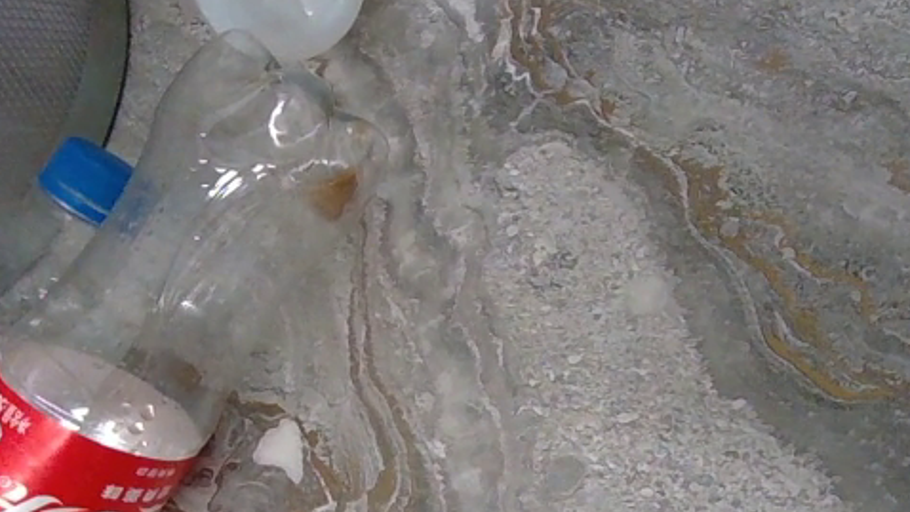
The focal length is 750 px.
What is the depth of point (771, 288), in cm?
19.4
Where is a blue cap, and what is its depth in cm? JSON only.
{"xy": [82, 176], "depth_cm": 23.8}
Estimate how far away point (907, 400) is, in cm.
17.7
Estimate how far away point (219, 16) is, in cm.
22.1
